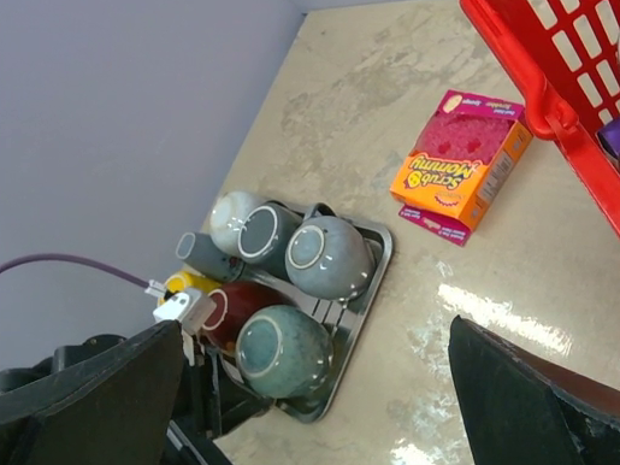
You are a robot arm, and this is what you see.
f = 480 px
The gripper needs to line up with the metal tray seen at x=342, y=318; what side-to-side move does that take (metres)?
0.030 m to the right
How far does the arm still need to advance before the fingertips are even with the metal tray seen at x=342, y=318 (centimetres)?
24.8 cm
